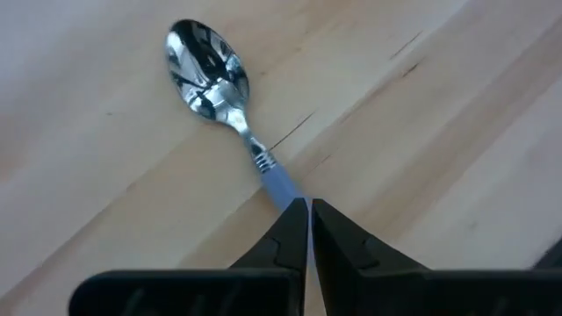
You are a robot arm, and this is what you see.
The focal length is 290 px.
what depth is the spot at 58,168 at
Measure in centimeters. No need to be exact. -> 15cm
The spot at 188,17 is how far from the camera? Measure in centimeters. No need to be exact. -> 15cm
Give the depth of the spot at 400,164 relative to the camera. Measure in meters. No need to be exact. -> 0.16m
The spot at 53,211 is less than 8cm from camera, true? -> No
